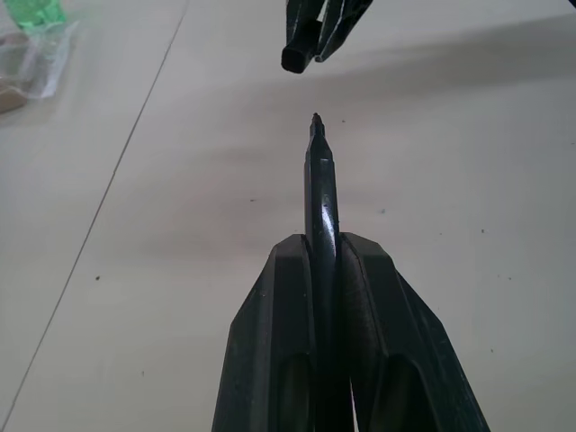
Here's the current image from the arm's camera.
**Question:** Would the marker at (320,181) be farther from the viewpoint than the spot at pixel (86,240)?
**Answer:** nope

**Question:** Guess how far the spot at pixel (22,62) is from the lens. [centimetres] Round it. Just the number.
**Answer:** 38

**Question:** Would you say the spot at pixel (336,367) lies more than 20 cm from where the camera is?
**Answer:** nope

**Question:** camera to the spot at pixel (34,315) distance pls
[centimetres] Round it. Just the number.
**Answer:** 21

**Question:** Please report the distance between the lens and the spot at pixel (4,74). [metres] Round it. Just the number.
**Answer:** 0.37

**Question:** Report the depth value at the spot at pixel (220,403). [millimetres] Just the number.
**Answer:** 57

